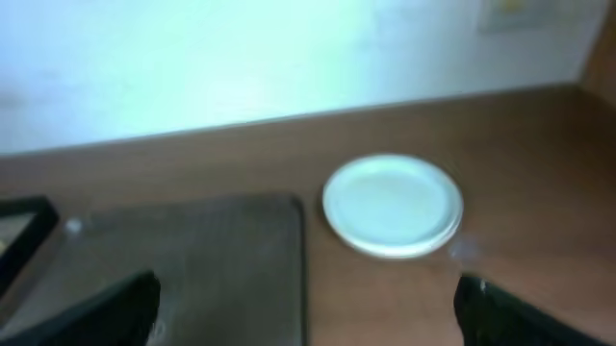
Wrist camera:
- The tray at <192, 260>: left or right of the hand?
- Left
- How far in front of the tool tip does the tray at <192, 260> sit along the gripper's pointing direction, ignoring sideways offset? (Unit: centimeters)
- ~26.6 cm
